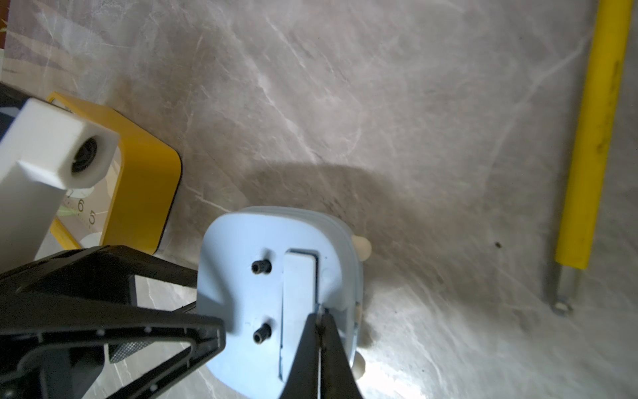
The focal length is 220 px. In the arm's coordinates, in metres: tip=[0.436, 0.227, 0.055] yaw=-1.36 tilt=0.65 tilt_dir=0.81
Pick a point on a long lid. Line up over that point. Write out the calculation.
Long lid: at (299, 294)
Where the gripper would land: (347, 293)
Offset right in the picture ≈ -0.009 m
Offset up in the picture ≈ 0.011 m
Picture right, in the arm's axes = (cos(yaw), sin(yaw)) = (cos(-1.36), sin(-1.36)) = (0.209, -0.978)
Picture up, in the arm's axes = (-sin(yaw), cos(yaw)) = (0.978, 0.209)
Move = offset right * picture right + offset up * picture up = -0.009 * (0.209, -0.978) + 0.011 * (0.978, 0.209) = (0.009, 0.011) m
Goal = tip + move = (0.436, 0.227) + (0.009, 0.011) = (0.445, 0.238) m
Distance to move = sqrt(0.009^2 + 0.011^2) = 0.014 m
Already lined up (within 0.02 m)? 0.014 < 0.02, so yes
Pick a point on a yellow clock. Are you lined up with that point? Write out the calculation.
Yellow clock: at (137, 172)
Where the gripper would land: (347, 293)
Offset right in the picture ≈ -0.148 m
Offset up in the picture ≈ 0.072 m
Picture right, in the arm's axes = (cos(yaw), sin(yaw)) = (cos(-1.36), sin(-1.36)) = (0.209, -0.978)
Picture up, in the arm's axes = (-sin(yaw), cos(yaw)) = (0.978, 0.209)
Move = offset right * picture right + offset up * picture up = -0.148 * (0.209, -0.978) + 0.072 * (0.978, 0.209) = (0.039, 0.160) m
Goal = tip + move = (0.436, 0.227) + (0.039, 0.160) = (0.475, 0.387) m
Distance to move = sqrt(0.039^2 + 0.160^2) = 0.165 m
Lined up (within 0.02 m)? 0.165 >= 0.02, so no
